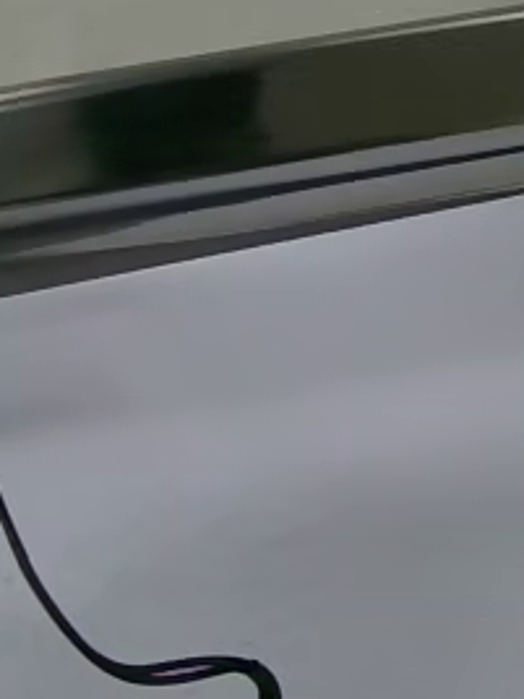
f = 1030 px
Estimate the camera's range to the spot at pixel column 100, row 142.
[A] 272 mm
[B] 103 mm
[C] 167 mm
-> [B] 103 mm
What distance separates the spot at pixel column 379, row 590 from the spot at pixel column 423, row 416?
[A] 58 mm
[B] 28 mm
-> [B] 28 mm
Distance between the spot at pixel column 488, row 92 and the spot at pixel column 100, row 142 please
[A] 9 mm
[B] 86 mm
[C] 41 mm
[D] 19 mm
-> [C] 41 mm
Compute the depth of the spot at pixel column 379, row 590 in camera coordinates.
[A] 72 mm
[B] 155 mm
-> [B] 155 mm
which one is more distant the spot at pixel column 488, row 92 or the spot at pixel column 423, row 416
[A] the spot at pixel column 423, row 416
[B] the spot at pixel column 488, row 92
-> [A] the spot at pixel column 423, row 416
